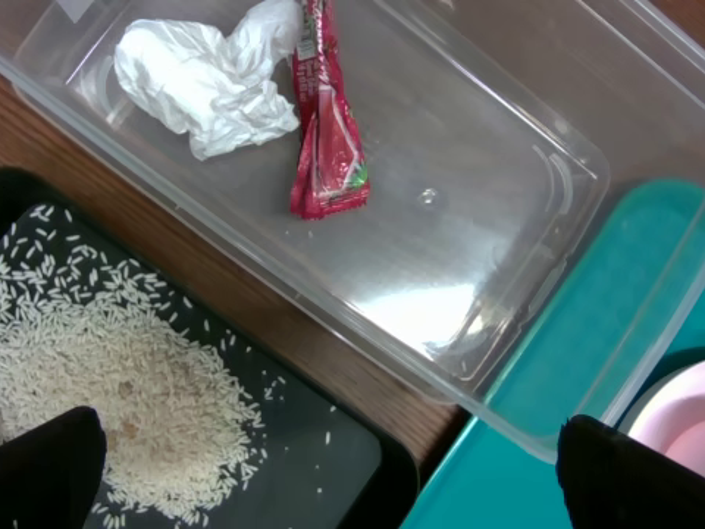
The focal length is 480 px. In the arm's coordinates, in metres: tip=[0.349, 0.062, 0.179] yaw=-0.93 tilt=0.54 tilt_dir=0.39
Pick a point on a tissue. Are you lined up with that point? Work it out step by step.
Tissue: pixel (193, 74)
Going straight down, the gripper lands at: (285, 345)
Error right in the image ≈ -0.048 m
Error up in the image ≈ 0.130 m
Image right, in the arm's axes = (cos(yaw), sin(yaw)) = (cos(-0.93), sin(-0.93)) = (0.598, -0.802)
Image up, in the arm's axes = (-sin(yaw), cos(yaw)) = (0.802, 0.598)
Move = error right × image right + error up × image up = -0.048 × (0.598, -0.802) + 0.130 × (0.802, 0.598) = (0.076, 0.116) m
Goal = tip + move = (0.349, 0.062) + (0.076, 0.116) = (0.425, 0.178) m
Length of the move = √(0.076² + 0.116²) = 0.139 m
Lined up (within 0.02 m)? 0.139 ≥ 0.02, so no
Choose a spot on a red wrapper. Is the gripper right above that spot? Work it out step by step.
Red wrapper: pixel (329, 188)
Going straight down, the gripper lands at: (285, 345)
Error right in the image ≈ 0.021 m
Error up in the image ≈ 0.085 m
Image right, in the arm's axes = (cos(yaw), sin(yaw)) = (cos(-0.93), sin(-0.93)) = (0.598, -0.802)
Image up, in the arm's axes = (-sin(yaw), cos(yaw)) = (0.802, 0.598)
Move = error right × image right + error up × image up = 0.021 × (0.598, -0.802) + 0.085 × (0.802, 0.598) = (0.081, 0.034) m
Goal = tip + move = (0.349, 0.062) + (0.081, 0.034) = (0.430, 0.096) m
Length of the move = √(0.081² + 0.034²) = 0.088 m
Lined up (within 0.02 m)? 0.088 ≥ 0.02, so no
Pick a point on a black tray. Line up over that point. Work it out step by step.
Black tray: pixel (366, 478)
Going straight down, the gripper lands at: (285, 345)
Error right in the image ≈ 0.048 m
Error up in the image ≈ -0.078 m
Image right, in the arm's axes = (cos(yaw), sin(yaw)) = (cos(-0.93), sin(-0.93)) = (0.598, -0.802)
Image up, in the arm's axes = (-sin(yaw), cos(yaw)) = (0.802, 0.598)
Move = error right × image right + error up × image up = 0.048 × (0.598, -0.802) + (-0.078) × (0.802, 0.598) = (-0.034, -0.085) m
Goal = tip + move = (0.349, 0.062) + (-0.034, -0.085) = (0.315, -0.023) m
Length of the move = √((-0.034)² + (-0.085)²) = 0.092 m
Lined up before moving (within 0.02 m)? 0.092 ≥ 0.02, so no
